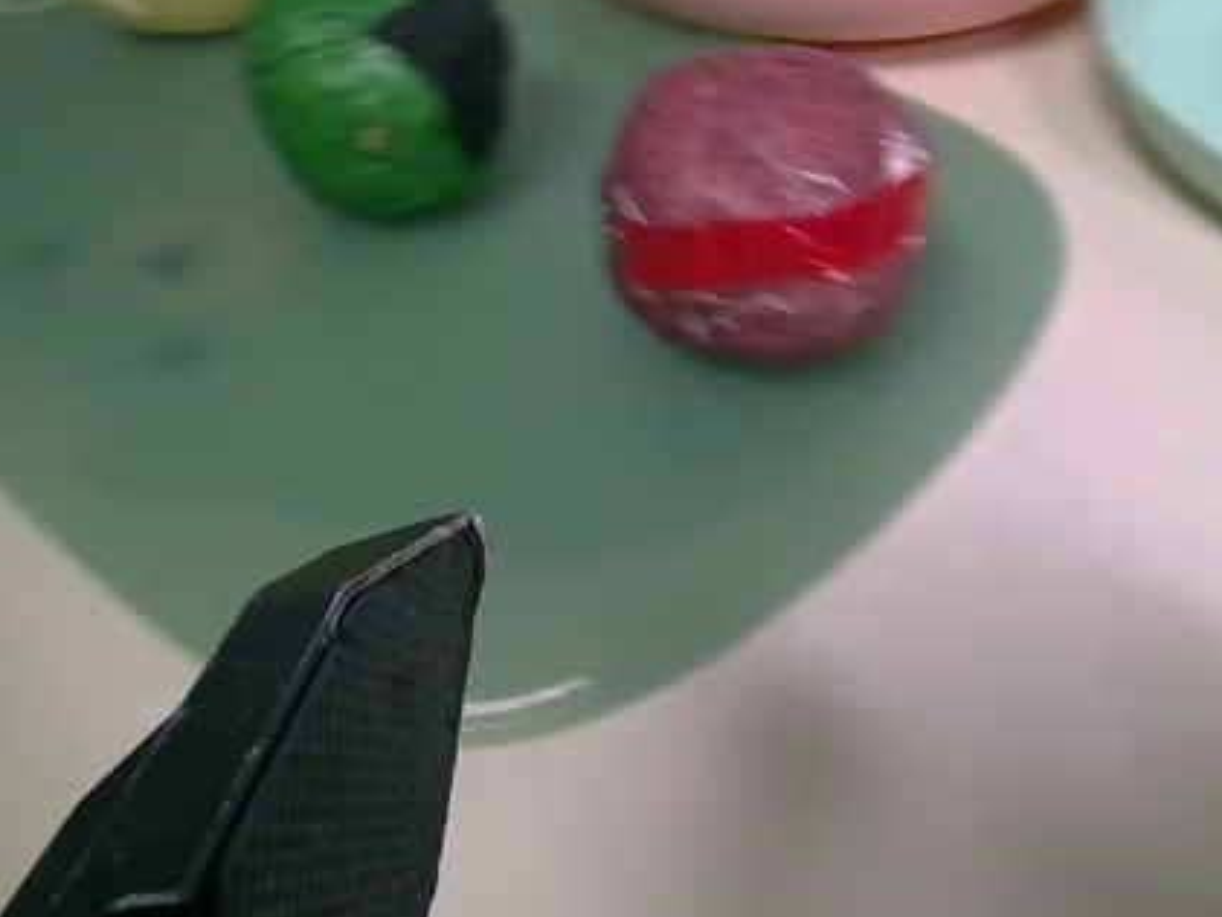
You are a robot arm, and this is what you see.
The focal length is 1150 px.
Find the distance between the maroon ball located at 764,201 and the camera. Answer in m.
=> roughly 0.191 metres
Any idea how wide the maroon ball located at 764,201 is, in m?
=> roughly 0.057 metres
